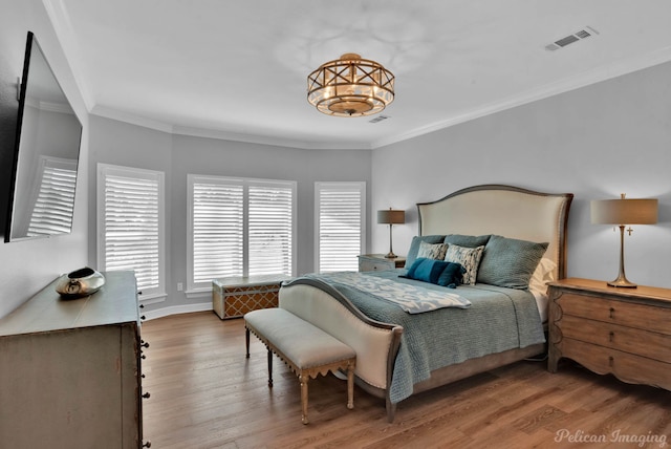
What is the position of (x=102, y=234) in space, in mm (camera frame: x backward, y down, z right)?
(-4387, 122, -2851)

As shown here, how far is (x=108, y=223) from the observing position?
4.46 m

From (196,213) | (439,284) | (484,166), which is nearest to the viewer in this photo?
(439,284)

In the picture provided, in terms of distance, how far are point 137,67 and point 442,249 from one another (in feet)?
11.8

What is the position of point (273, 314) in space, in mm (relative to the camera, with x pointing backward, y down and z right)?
(-3285, 820, -571)

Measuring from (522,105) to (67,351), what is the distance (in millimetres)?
4477

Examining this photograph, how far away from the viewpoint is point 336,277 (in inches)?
150

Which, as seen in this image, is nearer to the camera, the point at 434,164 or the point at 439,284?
the point at 439,284

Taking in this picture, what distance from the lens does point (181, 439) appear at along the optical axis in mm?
2275

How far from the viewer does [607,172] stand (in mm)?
3334

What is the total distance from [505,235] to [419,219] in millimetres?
1396

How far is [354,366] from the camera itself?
102 inches

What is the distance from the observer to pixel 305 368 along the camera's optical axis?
7.86ft

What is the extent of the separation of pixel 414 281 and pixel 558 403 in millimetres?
1573

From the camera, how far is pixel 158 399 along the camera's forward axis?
2768mm

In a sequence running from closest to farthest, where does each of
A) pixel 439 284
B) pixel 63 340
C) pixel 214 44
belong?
pixel 63 340, pixel 214 44, pixel 439 284

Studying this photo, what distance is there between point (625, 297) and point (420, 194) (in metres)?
2.99

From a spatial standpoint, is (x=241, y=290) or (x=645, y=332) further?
(x=241, y=290)

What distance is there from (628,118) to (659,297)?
1.61 m

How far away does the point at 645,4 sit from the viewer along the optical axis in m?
2.32

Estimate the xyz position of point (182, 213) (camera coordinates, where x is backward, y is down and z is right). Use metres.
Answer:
(-5.30, -0.16, -2.25)

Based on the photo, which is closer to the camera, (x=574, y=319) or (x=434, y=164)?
(x=574, y=319)

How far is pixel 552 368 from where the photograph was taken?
3242 mm
